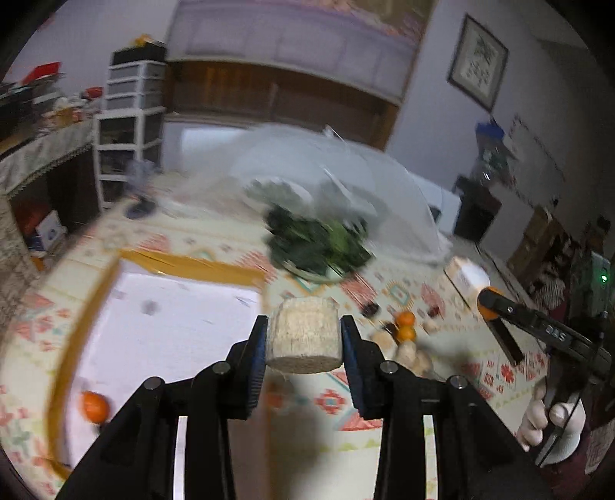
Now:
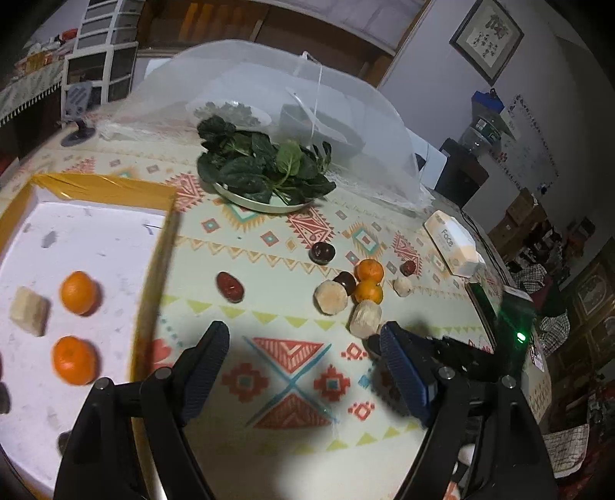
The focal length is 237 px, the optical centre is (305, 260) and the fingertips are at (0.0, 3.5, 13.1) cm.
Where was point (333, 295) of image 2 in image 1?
[382, 339]
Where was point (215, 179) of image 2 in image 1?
[282, 257]
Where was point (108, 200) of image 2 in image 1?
[199, 277]
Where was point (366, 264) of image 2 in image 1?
[402, 314]
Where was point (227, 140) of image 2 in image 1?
[287, 225]
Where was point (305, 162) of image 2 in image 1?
[351, 242]
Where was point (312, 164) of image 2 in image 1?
[356, 241]
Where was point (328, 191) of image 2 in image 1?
[369, 261]
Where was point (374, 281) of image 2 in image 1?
[409, 326]
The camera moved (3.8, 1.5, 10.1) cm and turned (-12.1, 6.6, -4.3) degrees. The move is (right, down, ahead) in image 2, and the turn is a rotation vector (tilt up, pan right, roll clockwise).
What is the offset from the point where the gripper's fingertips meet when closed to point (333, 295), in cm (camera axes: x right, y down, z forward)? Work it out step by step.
In image 1: (382, 339)
Lens distortion: too large to triangulate
Depth ≈ 22.3 cm
Right of the camera = (x − centre x) × depth / focal length = (333 − 305) × 22.3 / 237 = 2.6 cm
Down from the camera = (y − centre y) × depth / focal length = (295 − 260) × 22.3 / 237 = 3.3 cm
Offset = (right, down, depth) − fingertips = (2.6, 3.3, 22.3) − (0.0, 3.5, 13.1) = (2.6, -0.2, 9.2) cm
If I closed now, would that point be between the fingertips? no
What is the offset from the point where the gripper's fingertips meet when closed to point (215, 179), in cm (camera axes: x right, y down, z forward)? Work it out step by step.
In image 1: (282, 257)
Lens distortion: too large to triangulate
Depth ≈ 25.9 cm
Right of the camera ≈ -10.9 cm
Down from the camera ≈ -9.9 cm
Offset = (right, down, depth) − fingertips = (-10.9, -9.9, 25.9) − (0.0, 3.5, 13.1) = (-10.9, -13.4, 12.8) cm
If I closed now, would that point be between the fingertips? no
